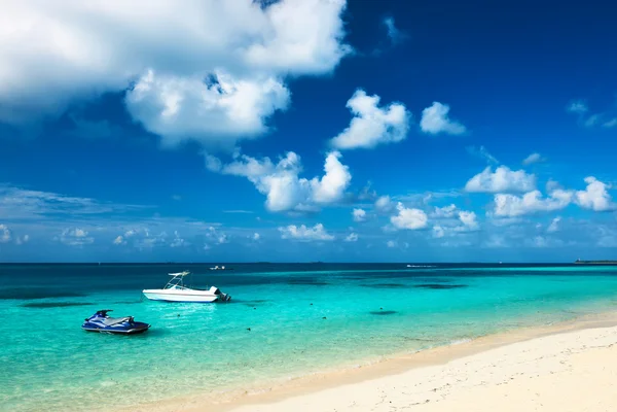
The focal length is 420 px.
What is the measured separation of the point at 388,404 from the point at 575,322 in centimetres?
2410

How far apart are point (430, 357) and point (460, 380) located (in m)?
4.76

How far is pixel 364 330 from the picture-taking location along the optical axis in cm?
2764

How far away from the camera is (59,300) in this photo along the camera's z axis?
50.0 metres

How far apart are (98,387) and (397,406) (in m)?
11.5

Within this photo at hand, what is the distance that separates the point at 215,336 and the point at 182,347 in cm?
334

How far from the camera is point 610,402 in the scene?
36.2 feet

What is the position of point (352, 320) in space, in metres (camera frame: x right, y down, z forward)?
(3.32, 8.71, 31.70)

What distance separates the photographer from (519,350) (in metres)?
19.8

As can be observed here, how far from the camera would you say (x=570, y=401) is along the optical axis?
11422mm

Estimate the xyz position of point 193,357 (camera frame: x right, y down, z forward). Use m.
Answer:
(-5.67, 7.51, 20.66)

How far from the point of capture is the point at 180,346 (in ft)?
77.1

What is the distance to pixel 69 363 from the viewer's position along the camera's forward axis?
1997 centimetres

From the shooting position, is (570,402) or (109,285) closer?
(570,402)

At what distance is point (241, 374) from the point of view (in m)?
17.5

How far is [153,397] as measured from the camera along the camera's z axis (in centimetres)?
1504

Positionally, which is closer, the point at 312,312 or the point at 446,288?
the point at 312,312

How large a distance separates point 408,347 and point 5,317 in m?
34.3

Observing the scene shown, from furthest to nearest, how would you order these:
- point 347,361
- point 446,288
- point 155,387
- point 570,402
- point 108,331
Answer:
1. point 446,288
2. point 108,331
3. point 347,361
4. point 155,387
5. point 570,402

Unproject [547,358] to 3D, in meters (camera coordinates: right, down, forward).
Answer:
(9.88, 6.31, 17.25)

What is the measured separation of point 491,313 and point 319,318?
14760mm

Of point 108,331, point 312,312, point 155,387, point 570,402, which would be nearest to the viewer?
point 570,402

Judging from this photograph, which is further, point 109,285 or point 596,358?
point 109,285
